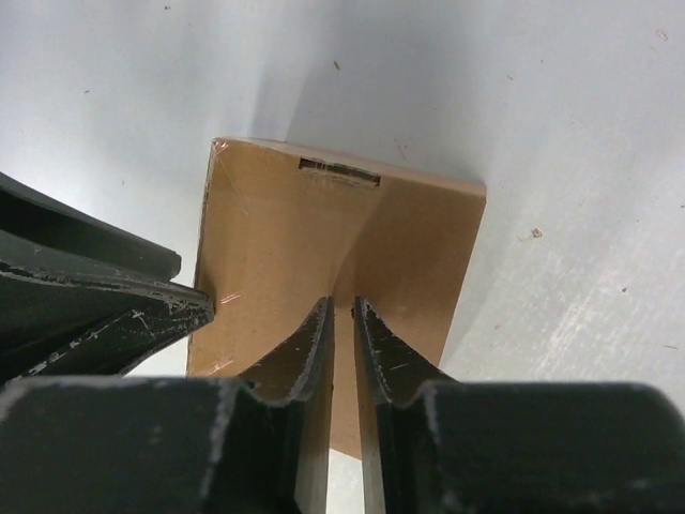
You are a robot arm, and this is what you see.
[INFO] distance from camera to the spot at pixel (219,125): 22 cm.
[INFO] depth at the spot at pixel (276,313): 16 cm.
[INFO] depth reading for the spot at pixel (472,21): 18 cm.
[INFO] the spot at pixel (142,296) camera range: 14 cm.
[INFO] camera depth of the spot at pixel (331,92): 20 cm.
